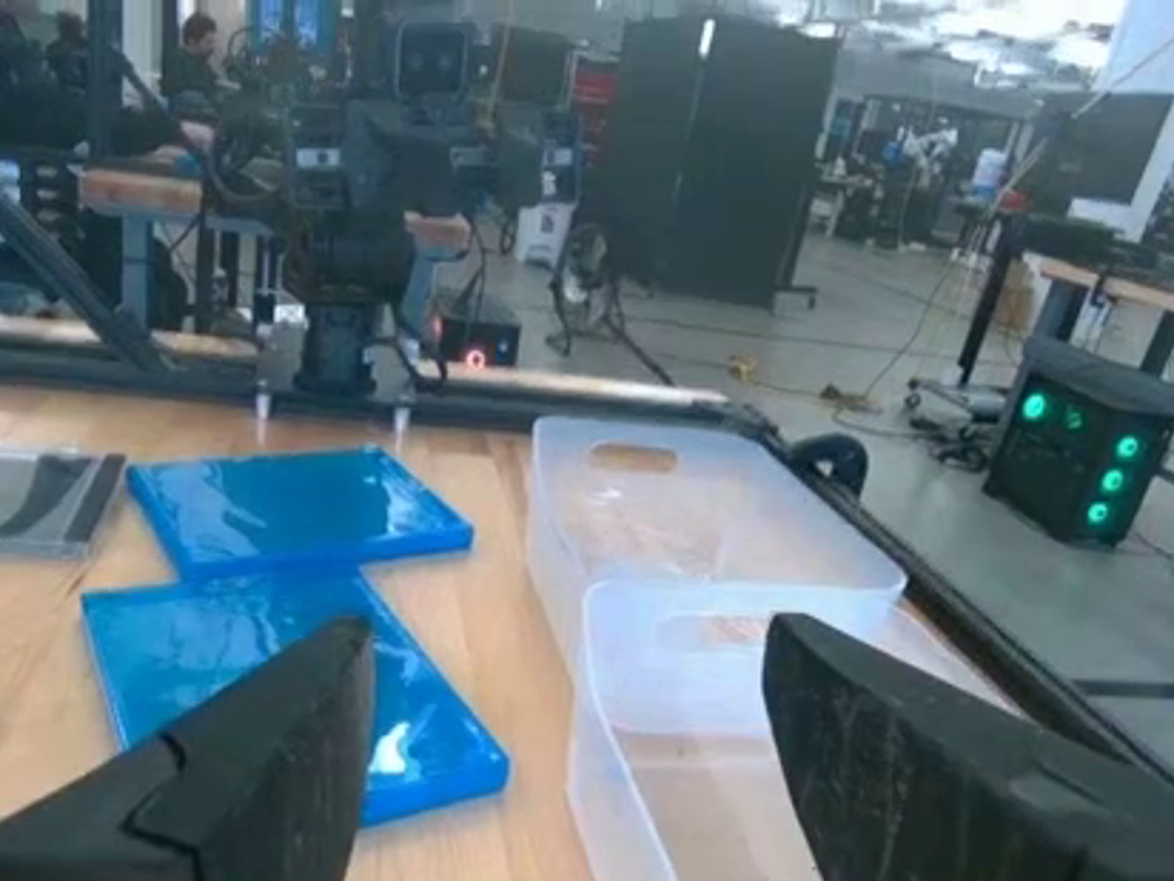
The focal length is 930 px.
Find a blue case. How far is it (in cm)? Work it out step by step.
Location: (252, 514)
Opposite edges: (153, 523), (439, 501)
Size in the image = √((439 − 153)² + (523 − 501)²) = 287 px
Physical size ≈ 16.9 cm
Depth = focal length × physical size / size in the image = 930 × 16.9 / 287 = 54.8 cm
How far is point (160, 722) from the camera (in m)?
0.35
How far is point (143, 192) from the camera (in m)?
1.94
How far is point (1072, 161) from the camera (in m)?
4.06
